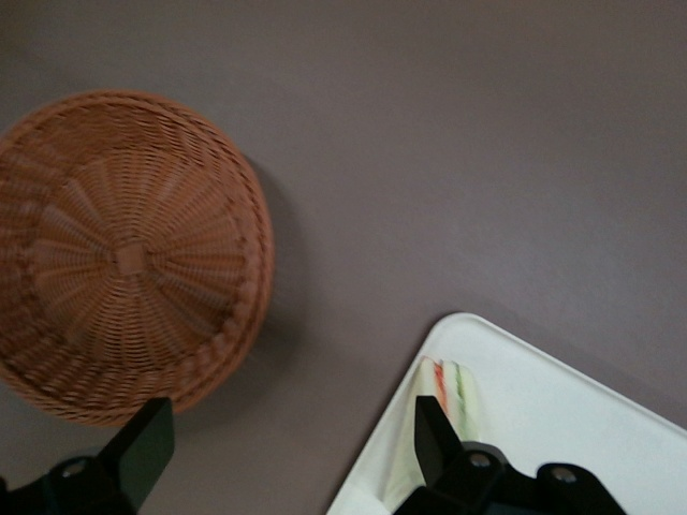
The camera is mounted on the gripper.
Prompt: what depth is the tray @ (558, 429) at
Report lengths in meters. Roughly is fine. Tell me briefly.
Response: In this image, the depth of the tray @ (558, 429) is roughly 0.38 meters.

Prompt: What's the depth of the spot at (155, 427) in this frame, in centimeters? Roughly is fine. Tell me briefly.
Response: The spot at (155, 427) has a depth from the camera of 13 centimeters.

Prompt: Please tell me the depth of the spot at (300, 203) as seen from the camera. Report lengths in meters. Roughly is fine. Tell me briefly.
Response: From the lens, the spot at (300, 203) is about 0.40 meters away.

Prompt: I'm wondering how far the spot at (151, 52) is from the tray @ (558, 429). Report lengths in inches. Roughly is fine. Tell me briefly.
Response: The spot at (151, 52) lies at a distance from the tray @ (558, 429) of about 21 inches.

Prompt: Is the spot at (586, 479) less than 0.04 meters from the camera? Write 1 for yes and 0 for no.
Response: 0

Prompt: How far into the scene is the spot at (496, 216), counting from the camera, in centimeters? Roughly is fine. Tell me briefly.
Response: Along the camera's viewing axis, the spot at (496, 216) is 39 centimeters out.

